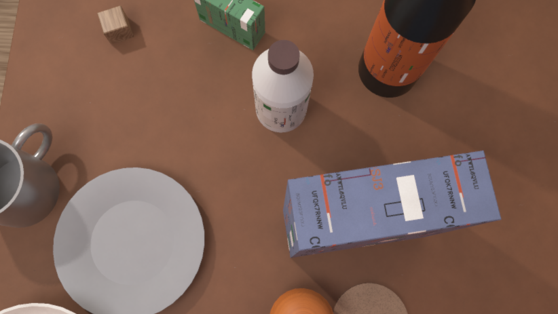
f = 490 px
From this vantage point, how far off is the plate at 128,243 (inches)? 22
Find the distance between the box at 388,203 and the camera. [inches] 15
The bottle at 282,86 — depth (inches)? 19
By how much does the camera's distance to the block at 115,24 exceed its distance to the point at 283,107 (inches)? 4
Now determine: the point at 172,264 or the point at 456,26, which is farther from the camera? point at 172,264
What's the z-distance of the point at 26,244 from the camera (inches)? 22
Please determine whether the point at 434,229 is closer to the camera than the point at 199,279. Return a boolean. True
